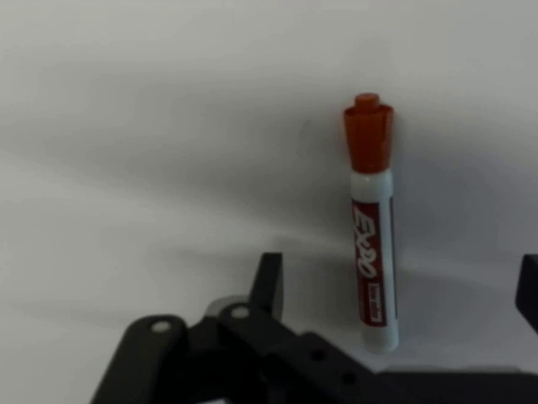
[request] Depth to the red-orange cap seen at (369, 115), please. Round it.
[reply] 16 cm
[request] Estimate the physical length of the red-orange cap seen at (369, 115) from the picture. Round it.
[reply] 3 cm
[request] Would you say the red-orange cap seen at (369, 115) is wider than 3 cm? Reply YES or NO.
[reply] NO
